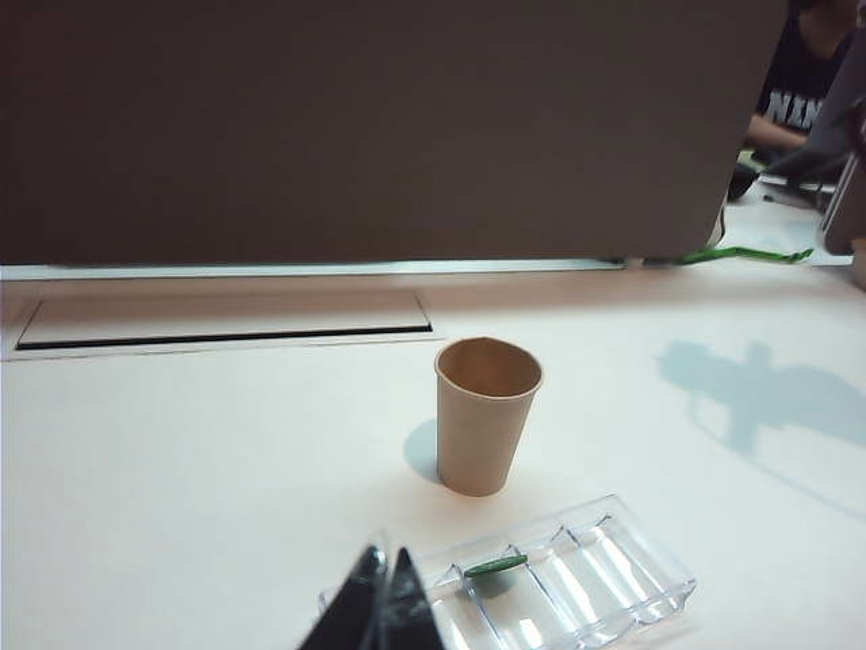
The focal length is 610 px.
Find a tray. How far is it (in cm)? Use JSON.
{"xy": [567, 582], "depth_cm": 37.1}
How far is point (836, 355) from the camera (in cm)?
67.6
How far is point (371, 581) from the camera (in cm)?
9.1
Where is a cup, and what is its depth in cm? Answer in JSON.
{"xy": [487, 412], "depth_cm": 38.1}
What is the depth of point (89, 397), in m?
0.477
